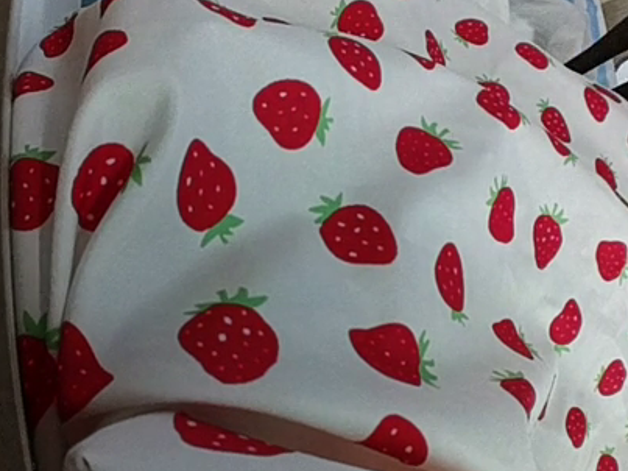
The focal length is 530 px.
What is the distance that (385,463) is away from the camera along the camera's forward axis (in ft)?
0.307

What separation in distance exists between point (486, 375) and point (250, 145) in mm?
77

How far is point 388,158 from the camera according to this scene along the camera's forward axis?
122mm

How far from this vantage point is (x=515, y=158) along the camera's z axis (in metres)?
0.143

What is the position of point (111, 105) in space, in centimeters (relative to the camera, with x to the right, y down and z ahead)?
(-3.7, -2.5, 9.2)

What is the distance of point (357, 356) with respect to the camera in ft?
0.333

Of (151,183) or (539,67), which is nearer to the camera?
(151,183)

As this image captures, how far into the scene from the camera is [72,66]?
0.107 meters

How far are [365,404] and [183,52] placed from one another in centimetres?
7.6

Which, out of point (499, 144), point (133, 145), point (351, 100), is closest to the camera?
point (133, 145)

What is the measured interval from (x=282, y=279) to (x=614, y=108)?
0.194 meters

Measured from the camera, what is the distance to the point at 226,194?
0.334ft

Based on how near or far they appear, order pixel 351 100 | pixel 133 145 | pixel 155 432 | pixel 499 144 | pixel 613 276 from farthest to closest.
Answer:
1. pixel 613 276
2. pixel 499 144
3. pixel 351 100
4. pixel 133 145
5. pixel 155 432

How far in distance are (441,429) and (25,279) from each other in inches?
3.47

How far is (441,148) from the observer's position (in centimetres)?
13.0

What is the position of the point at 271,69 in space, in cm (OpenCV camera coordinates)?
(-0.8, -3.5, 10.7)

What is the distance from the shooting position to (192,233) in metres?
0.097

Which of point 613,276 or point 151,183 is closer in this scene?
point 151,183

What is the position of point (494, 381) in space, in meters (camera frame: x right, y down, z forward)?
(0.045, 0.035, 0.122)

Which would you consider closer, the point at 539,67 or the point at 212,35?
the point at 212,35

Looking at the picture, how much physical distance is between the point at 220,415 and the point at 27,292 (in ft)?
0.146

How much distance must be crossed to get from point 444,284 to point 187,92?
0.072m

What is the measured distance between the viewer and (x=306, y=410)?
3.50 inches
